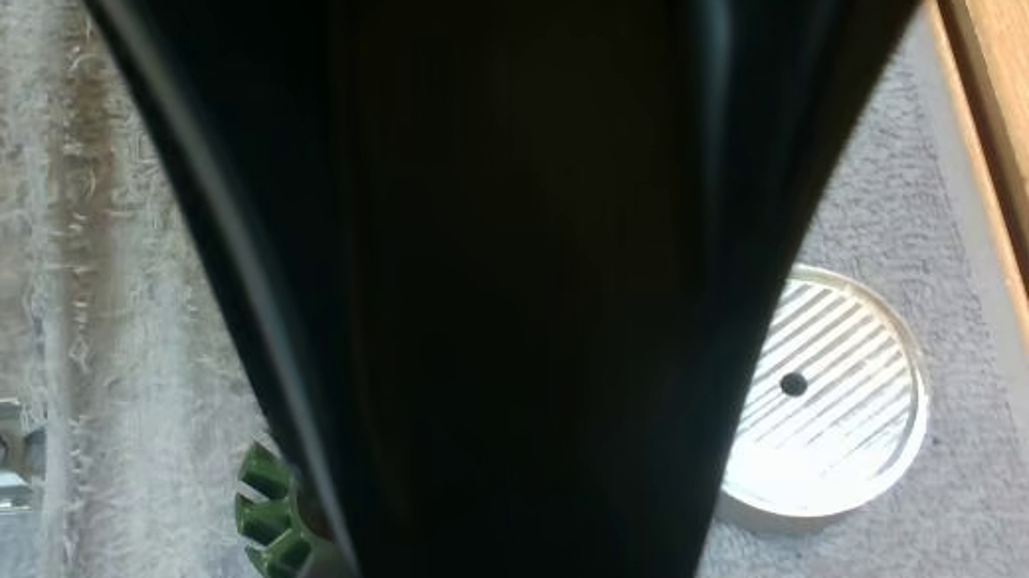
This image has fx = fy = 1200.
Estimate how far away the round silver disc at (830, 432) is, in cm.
22.6
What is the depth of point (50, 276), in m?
0.28
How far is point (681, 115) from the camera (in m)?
0.06
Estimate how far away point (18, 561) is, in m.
0.26
